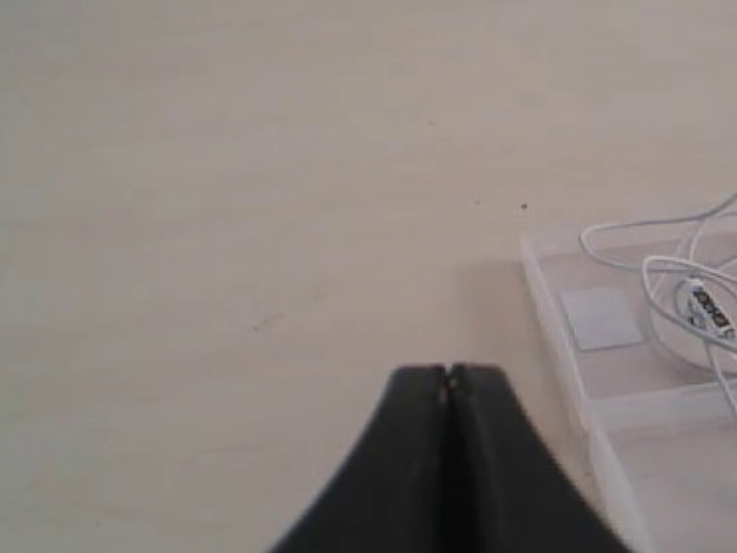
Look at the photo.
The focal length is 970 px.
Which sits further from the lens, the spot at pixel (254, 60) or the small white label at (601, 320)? The spot at pixel (254, 60)
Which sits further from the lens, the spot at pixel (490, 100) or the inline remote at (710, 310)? The spot at pixel (490, 100)
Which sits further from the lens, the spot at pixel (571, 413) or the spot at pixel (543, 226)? The spot at pixel (543, 226)
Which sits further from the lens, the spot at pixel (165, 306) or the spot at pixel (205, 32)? The spot at pixel (205, 32)
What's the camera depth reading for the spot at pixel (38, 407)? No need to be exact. 39 centimeters
